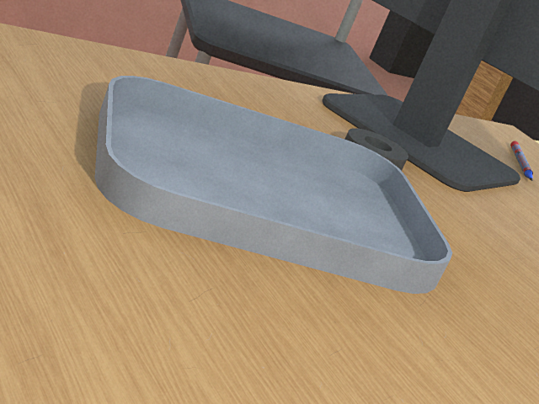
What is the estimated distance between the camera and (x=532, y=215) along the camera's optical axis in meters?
1.004

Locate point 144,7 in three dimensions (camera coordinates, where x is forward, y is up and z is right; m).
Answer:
(3.658, 0.790, -0.507)

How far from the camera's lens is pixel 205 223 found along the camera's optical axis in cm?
64.9

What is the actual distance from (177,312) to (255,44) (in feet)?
4.543

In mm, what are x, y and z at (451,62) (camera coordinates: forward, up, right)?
(1022, 158, 207)

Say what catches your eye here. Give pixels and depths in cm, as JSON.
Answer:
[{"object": "pen", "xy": [521, 160], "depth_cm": 116.4}]

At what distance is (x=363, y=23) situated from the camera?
5146mm

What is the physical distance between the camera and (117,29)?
324.8cm

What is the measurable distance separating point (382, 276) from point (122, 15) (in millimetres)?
2914

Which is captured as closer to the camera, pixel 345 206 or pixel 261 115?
pixel 345 206

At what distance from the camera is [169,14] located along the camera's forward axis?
3703 millimetres

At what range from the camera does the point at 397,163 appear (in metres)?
0.935

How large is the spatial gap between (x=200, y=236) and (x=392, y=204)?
0.868ft

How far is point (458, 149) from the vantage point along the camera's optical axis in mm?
1091

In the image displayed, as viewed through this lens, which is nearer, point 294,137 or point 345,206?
point 345,206

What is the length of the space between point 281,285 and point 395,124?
0.486 m

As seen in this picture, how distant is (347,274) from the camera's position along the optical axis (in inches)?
27.01

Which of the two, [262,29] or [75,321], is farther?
[262,29]
